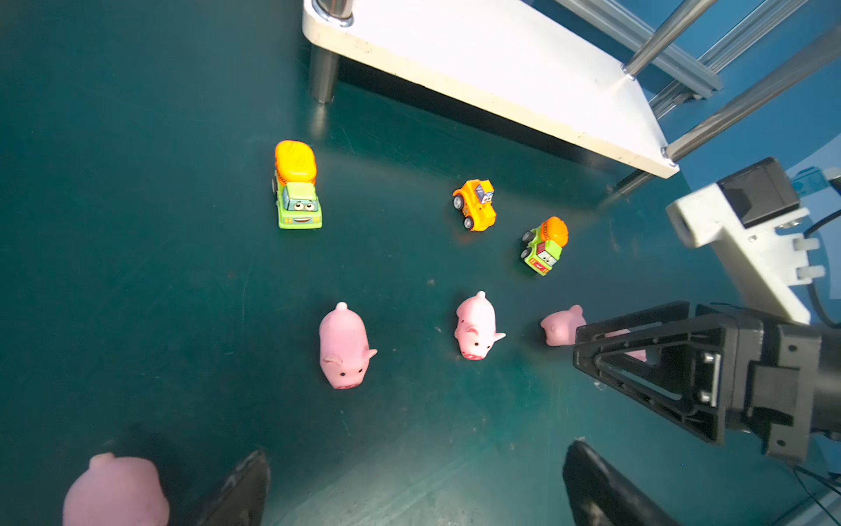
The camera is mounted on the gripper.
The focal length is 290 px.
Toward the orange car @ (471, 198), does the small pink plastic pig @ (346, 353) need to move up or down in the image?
up
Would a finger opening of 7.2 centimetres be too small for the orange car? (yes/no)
No.
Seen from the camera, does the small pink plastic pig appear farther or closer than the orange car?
closer
